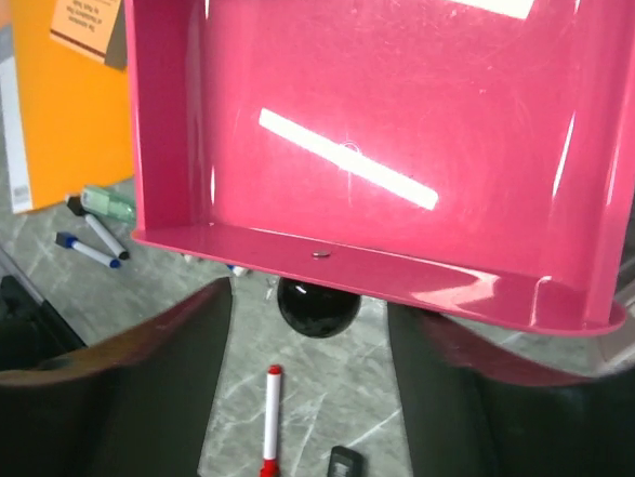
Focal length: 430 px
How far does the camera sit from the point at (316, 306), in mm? around 163mm
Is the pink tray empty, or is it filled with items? Practically empty
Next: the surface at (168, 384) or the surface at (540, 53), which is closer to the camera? the surface at (168, 384)
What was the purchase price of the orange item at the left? Cannot be determined from the photo
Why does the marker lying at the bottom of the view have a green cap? The cap of that marker is red, not green.
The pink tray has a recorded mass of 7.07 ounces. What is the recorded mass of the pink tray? The recorded mass of the pink tray is 7.07 ounces.
